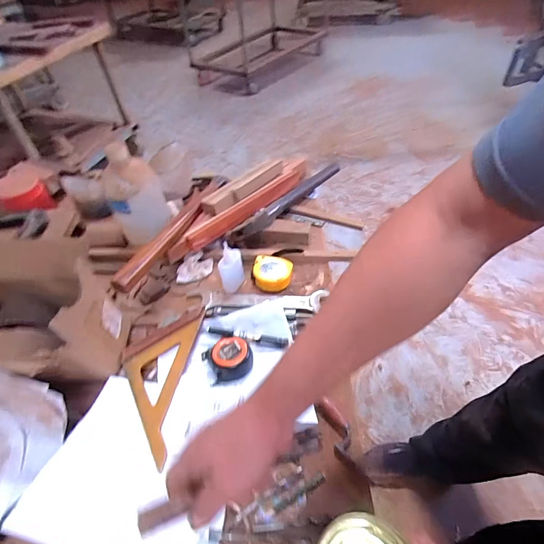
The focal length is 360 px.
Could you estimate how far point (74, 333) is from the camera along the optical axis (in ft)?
1.411

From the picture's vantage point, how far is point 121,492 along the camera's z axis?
0.407 metres

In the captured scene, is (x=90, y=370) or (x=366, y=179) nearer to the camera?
(x=90, y=370)

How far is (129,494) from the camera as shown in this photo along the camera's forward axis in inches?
16.09

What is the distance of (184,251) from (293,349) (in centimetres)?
38.2

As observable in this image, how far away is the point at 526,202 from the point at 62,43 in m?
1.759

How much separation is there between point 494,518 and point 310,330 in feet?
3.483

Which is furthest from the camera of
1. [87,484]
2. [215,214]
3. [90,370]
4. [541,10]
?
[541,10]

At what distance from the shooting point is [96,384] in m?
0.524

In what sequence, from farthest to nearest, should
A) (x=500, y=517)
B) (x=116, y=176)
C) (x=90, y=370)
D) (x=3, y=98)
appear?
1. (x=3, y=98)
2. (x=500, y=517)
3. (x=116, y=176)
4. (x=90, y=370)

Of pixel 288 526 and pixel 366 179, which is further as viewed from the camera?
pixel 366 179

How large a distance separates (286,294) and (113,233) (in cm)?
35.2

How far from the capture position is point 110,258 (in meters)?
0.695

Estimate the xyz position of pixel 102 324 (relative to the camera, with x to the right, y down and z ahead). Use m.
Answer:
(-0.231, 0.072, 0.485)

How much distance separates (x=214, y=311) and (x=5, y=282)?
0.966ft

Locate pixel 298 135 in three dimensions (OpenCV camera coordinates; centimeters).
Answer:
(17.1, -88.1, 230.6)

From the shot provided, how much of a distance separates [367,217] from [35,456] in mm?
1628

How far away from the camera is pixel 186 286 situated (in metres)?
0.648

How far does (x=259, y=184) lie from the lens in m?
0.726

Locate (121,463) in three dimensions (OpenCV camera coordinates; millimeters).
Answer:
(-181, 229, 428)

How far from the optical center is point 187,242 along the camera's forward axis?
62.7 cm

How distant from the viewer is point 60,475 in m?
0.392

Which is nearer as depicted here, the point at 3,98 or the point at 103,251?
the point at 103,251
